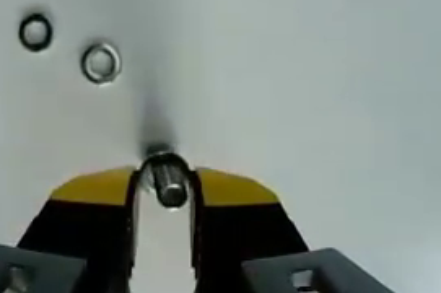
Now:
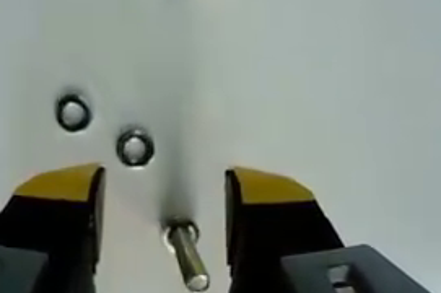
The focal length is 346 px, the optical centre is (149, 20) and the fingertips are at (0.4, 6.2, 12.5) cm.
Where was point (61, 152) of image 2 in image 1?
[25, 74]
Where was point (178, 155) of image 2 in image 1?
[148, 74]
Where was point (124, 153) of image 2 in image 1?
[89, 68]
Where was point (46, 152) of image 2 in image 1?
[11, 76]
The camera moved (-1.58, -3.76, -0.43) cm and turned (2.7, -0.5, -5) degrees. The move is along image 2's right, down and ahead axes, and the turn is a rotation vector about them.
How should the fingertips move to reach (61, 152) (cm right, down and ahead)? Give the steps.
In image 1: (25, 74)
Lens distortion: too large to triangulate
Depth ≈ 16.1 cm
Right of the camera ≈ -4.4 cm
Down from the camera ≈ 6.6 cm
Offset = (right, down, depth) − fingertips = (-4.4, 6.6, 16.1) − (0.4, 6.2, 12.5) = (-4.8, 0.4, 3.6) cm
Between the fingers? no
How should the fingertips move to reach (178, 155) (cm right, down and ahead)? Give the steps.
In image 1: (148, 74)
Lens distortion: too large to triangulate
Depth ≈ 16.3 cm
Right of the camera ≈ 1.4 cm
Down from the camera ≈ 6.7 cm
Offset = (right, down, depth) − fingertips = (1.4, 6.7, 16.3) − (0.4, 6.2, 12.5) = (1.0, 0.5, 3.8) cm
Between the fingers? no
